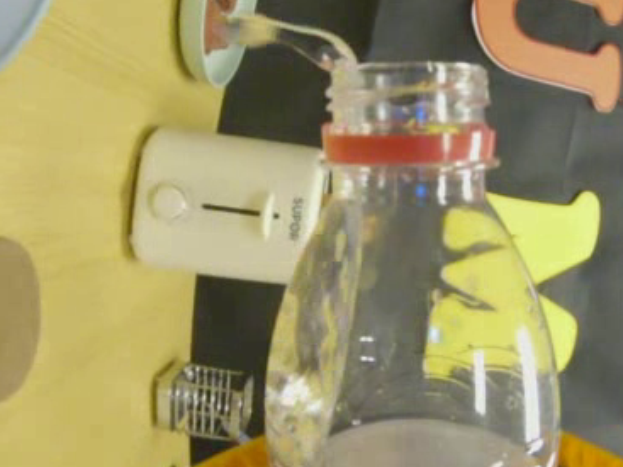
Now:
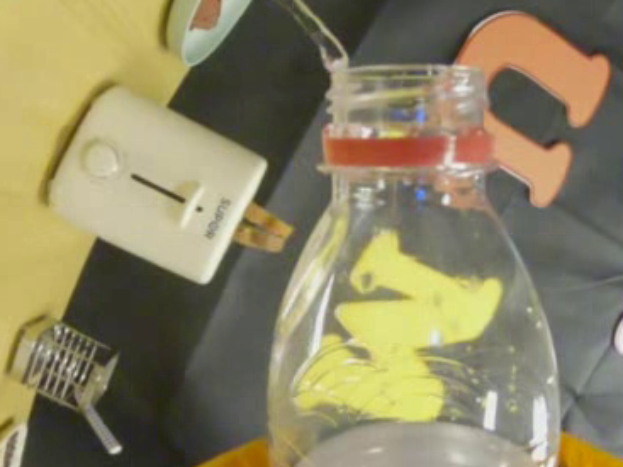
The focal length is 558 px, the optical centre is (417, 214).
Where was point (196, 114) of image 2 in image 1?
[245, 130]
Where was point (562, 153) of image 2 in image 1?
[610, 54]
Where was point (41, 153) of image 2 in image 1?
[111, 214]
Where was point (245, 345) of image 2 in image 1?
hidden
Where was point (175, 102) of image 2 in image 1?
[223, 125]
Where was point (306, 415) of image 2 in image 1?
moved
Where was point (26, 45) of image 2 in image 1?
[53, 122]
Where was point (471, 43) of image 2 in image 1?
out of view
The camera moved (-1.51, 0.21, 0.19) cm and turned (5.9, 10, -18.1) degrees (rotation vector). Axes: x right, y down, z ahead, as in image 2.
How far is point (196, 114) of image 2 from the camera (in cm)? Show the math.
Same point in image 1: (245, 130)
Lens distortion: too large to triangulate
Depth ≈ 75.6 cm
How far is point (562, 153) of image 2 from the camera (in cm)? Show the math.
Same point in image 1: (610, 54)
Lens distortion: too large to triangulate
Depth ≈ 102.9 cm
